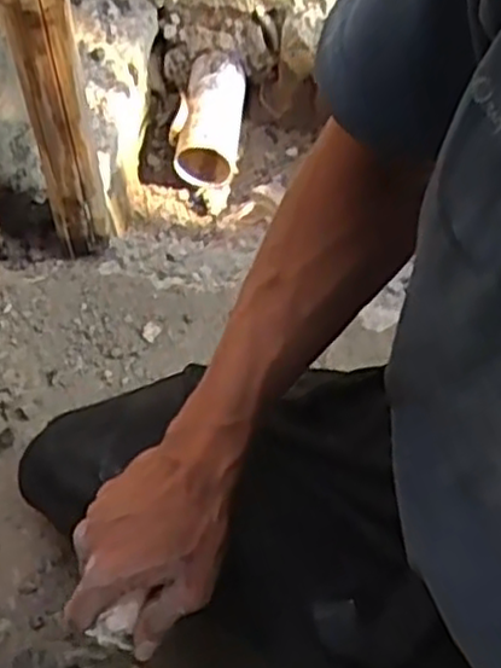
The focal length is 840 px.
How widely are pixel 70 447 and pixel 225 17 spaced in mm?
842

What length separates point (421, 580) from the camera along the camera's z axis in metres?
0.448

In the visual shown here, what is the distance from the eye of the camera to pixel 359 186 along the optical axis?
472 mm

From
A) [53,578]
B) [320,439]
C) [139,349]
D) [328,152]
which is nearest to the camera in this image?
[328,152]

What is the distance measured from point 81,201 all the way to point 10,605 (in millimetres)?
445

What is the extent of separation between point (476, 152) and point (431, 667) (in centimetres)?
27.3

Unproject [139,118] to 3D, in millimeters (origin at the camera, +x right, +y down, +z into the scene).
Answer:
(-168, -319, 1287)

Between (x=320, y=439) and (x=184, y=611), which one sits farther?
(x=320, y=439)

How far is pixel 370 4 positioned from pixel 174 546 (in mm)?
293

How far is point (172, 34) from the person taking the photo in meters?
1.337

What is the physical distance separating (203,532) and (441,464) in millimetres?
138

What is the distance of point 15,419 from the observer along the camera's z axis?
2.831 feet

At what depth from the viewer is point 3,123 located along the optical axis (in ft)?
3.426

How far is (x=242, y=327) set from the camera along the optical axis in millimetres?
489

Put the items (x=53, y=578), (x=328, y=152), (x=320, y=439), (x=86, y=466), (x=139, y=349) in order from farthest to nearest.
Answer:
1. (x=139, y=349)
2. (x=53, y=578)
3. (x=86, y=466)
4. (x=320, y=439)
5. (x=328, y=152)

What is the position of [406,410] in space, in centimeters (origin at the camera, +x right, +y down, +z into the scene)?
(8.7, 4.4, 48.2)

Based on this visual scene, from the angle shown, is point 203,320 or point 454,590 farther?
point 203,320

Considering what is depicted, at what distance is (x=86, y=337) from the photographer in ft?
3.046

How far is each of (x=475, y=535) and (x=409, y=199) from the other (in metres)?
0.185

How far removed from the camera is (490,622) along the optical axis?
0.402 meters

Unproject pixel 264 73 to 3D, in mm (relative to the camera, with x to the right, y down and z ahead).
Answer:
(20, -401, 1358)

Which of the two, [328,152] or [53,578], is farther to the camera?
[53,578]

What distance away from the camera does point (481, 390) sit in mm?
394
